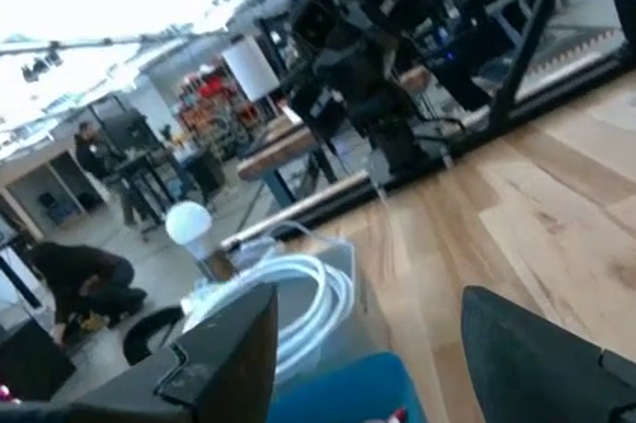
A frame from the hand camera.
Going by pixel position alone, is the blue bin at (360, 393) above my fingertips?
No.

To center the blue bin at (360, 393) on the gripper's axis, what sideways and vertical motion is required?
0.8 cm right; 15.0 cm down.

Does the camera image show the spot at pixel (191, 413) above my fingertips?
No.

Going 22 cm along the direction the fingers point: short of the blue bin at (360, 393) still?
No.

